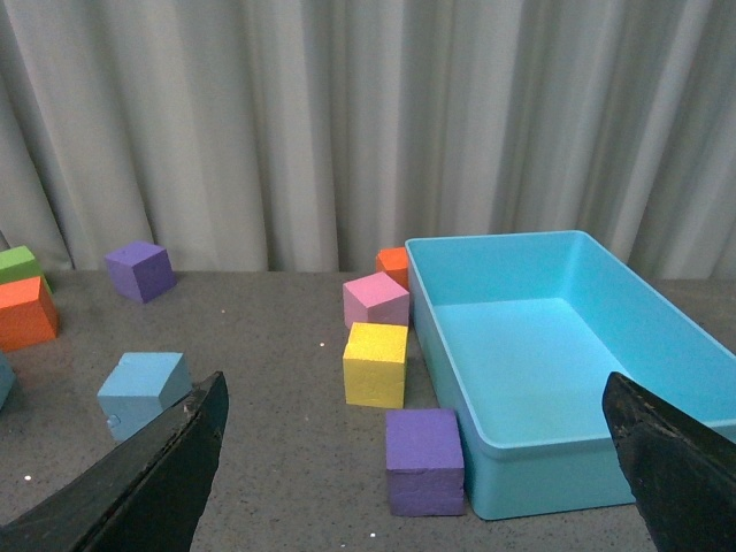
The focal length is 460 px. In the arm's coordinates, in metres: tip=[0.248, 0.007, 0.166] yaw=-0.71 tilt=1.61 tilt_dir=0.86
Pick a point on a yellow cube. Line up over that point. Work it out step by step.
Yellow cube: at (374, 359)
Where the gripper would land: below the image
Error right in the image ~ -0.009 m
Error up in the image ~ 0.271 m
Image right, in the arm's axes = (cos(yaw), sin(yaw)) = (cos(-0.71), sin(-0.71)) = (0.758, -0.652)
Image up, in the arm's axes = (-sin(yaw), cos(yaw)) = (0.652, 0.758)
Move = error right * image right + error up * image up = -0.009 * (0.758, -0.652) + 0.271 * (0.652, 0.758) = (0.170, 0.211) m
New position = tip + move = (0.248, 0.007) + (0.170, 0.211) = (0.418, 0.218) m
Length of the move = sqrt(0.170**2 + 0.211**2) = 0.271 m
Already lined up (within 0.02 m)? 0.271 >= 0.02, so no
